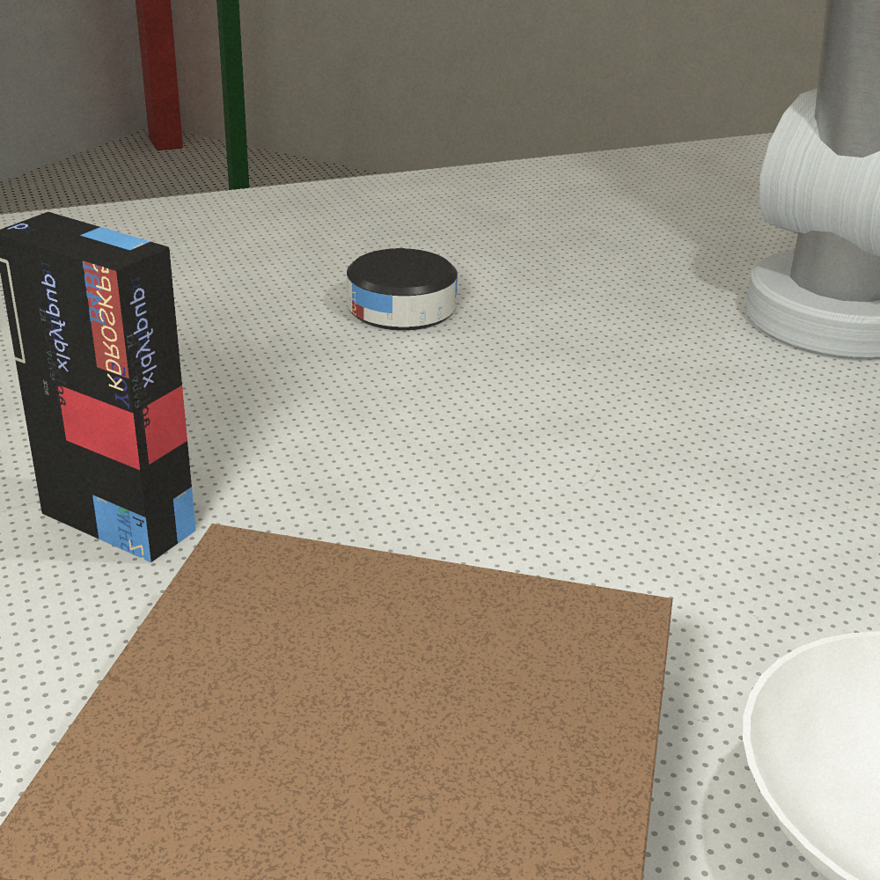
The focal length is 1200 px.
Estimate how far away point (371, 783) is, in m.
0.456
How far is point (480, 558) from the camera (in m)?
0.658
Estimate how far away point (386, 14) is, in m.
3.426
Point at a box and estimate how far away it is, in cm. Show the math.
Pixel: (100, 380)
Edges: (81, 221), (111, 544)
Size in pixels = sqrt((111 - 81)^2 + (544 - 221)^2) = 324 px
Actual size: about 17.5 cm
Distance from the camera = focal length * actual size / size in pixels = 1200 * 17.5 / 324 = 64.8 cm
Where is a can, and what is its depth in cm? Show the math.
Pixel: (401, 289)
Edges: (347, 289), (456, 289)
Size in pixels = 456 - 347 = 109 px
Actual size: about 8.2 cm
Distance from the camera = focal length * actual size / size in pixels = 1200 * 8.2 / 109 = 90.3 cm
